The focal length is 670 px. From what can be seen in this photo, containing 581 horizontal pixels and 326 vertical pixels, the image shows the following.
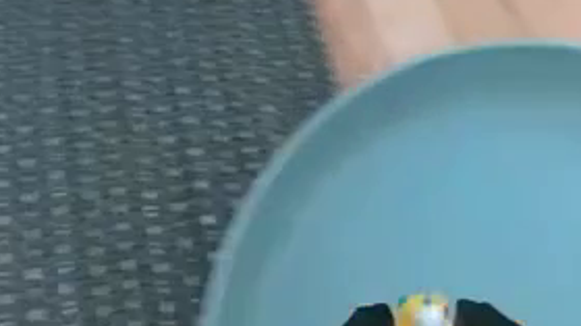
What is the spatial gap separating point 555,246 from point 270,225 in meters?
0.08

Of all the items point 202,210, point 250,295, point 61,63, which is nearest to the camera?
point 250,295

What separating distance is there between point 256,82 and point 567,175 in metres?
0.10

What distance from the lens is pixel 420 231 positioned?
0.17 meters

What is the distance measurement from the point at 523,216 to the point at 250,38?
9.8 cm

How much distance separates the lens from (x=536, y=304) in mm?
166

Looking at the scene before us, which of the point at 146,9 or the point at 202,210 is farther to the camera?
the point at 146,9

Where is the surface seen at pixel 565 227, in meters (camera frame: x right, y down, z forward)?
(0.077, 0.018, 0.180)

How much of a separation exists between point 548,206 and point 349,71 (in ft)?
0.24

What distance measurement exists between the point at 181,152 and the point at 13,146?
0.04 m

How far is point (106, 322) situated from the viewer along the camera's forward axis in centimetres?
16.0

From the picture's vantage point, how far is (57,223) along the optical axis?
0.17 m

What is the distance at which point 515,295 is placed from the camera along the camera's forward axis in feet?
0.55

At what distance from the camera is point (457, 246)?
0.17 m

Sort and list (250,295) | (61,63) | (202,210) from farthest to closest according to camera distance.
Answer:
(61,63) → (202,210) → (250,295)

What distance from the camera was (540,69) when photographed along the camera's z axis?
0.19 metres

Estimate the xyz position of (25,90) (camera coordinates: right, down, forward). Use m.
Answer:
(-0.072, -0.020, 0.194)

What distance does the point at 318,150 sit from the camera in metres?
0.17

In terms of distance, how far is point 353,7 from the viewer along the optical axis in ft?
0.73

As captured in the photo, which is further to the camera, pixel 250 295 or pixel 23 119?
pixel 23 119

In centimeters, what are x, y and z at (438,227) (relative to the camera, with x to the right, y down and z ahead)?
(4.0, 1.7, 17.6)

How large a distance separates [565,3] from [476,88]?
0.07 meters
